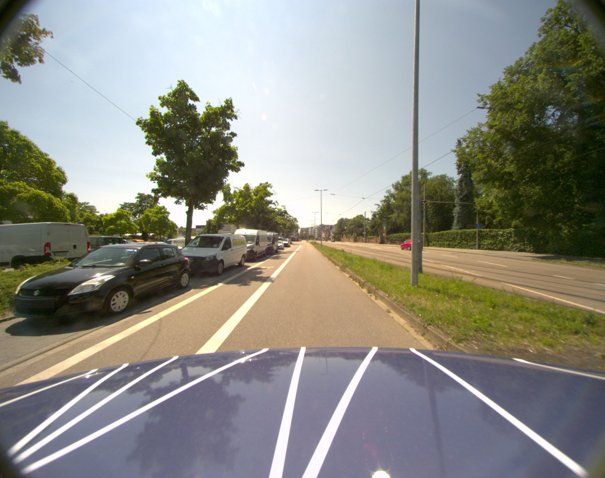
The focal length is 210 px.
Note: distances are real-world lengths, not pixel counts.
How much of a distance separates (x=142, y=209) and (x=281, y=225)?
34070mm

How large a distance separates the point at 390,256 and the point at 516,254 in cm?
1064

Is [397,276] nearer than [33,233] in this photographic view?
Yes

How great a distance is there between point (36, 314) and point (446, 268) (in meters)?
15.4

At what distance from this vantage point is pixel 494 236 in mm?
22734

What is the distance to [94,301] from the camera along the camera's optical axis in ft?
13.6

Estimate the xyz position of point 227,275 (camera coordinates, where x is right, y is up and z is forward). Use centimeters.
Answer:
(-374, -166, 1042)

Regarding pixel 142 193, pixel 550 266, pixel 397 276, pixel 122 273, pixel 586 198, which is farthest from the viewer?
pixel 142 193

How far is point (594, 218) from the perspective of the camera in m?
15.0

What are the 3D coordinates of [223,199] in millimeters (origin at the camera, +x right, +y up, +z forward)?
(-7416, 3851, 19634)

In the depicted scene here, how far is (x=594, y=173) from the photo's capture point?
42.4 feet

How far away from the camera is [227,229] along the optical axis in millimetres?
66772

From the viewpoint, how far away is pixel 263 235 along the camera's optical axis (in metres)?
18.7

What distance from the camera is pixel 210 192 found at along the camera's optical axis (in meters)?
11.8

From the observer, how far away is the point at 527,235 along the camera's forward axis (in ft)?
63.7

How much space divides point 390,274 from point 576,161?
62.0 ft

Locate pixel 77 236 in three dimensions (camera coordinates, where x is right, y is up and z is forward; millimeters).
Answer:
(-12247, 284, 11502)

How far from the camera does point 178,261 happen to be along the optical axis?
270 inches

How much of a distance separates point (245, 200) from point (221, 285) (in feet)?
48.8

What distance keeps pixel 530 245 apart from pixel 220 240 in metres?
26.1

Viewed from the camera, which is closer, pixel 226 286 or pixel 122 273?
pixel 122 273

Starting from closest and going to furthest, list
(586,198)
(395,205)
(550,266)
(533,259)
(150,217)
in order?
1. (550,266)
2. (533,259)
3. (586,198)
4. (150,217)
5. (395,205)

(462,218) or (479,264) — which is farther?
(462,218)
